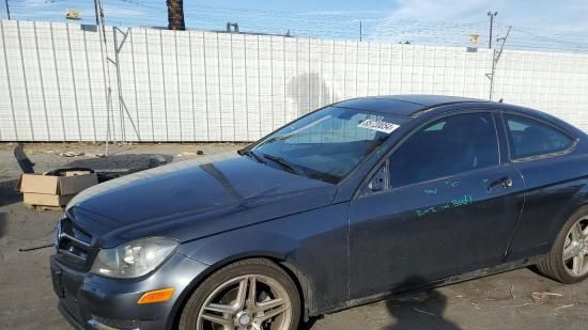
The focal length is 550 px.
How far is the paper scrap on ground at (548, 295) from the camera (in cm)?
494.1
